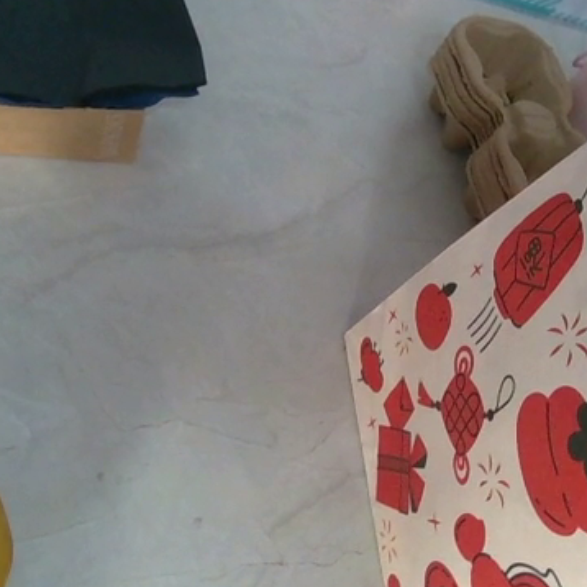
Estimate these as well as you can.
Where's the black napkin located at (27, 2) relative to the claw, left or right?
left
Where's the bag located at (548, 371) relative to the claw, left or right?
right
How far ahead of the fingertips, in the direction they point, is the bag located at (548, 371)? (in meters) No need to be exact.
roughly 0.15 meters
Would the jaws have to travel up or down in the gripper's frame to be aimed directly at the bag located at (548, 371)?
down
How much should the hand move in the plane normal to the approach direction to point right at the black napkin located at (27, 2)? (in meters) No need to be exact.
left 0.19 meters / up 0.05 meters
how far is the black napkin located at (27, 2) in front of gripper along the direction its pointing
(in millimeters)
roughly 401 millimeters
